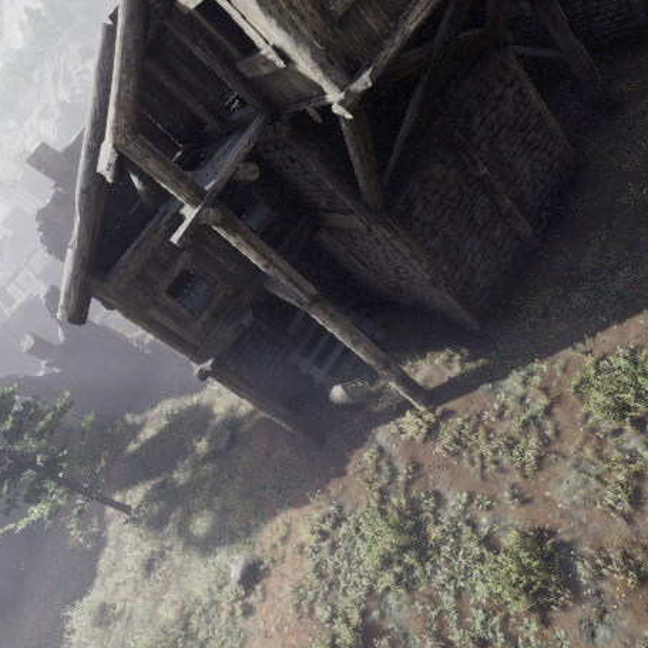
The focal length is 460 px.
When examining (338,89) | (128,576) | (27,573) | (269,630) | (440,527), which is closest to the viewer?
(338,89)

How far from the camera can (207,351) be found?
11.1 m

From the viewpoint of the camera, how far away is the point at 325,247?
44.9 ft

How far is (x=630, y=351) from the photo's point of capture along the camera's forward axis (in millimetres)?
8650

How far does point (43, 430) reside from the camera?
55.1 ft

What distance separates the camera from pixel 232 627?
11959 mm

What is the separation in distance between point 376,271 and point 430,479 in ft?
17.4

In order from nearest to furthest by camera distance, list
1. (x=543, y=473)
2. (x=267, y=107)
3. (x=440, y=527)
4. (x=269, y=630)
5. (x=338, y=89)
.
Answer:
(x=338, y=89) → (x=267, y=107) → (x=543, y=473) → (x=440, y=527) → (x=269, y=630)

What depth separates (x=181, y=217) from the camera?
9.06 metres

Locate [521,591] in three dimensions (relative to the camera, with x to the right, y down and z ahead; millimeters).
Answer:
(3160, 4217, 7853)

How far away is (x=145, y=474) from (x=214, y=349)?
11.3 m

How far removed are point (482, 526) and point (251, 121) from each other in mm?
8904

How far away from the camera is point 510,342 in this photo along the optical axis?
422 inches

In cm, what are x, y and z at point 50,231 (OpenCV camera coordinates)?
(-1352, -464, 2202)

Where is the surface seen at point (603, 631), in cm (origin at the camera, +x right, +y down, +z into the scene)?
(395, 430, 704)

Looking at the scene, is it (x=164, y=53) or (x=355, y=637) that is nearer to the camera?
(x=164, y=53)

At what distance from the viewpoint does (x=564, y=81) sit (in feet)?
47.8

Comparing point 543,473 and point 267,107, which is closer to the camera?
point 267,107

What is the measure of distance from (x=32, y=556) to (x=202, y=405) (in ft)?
38.3

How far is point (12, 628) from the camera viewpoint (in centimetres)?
1985

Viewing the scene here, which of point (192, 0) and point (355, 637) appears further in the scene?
point (355, 637)

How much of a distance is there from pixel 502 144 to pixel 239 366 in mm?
9427

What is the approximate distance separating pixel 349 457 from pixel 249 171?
8012 mm
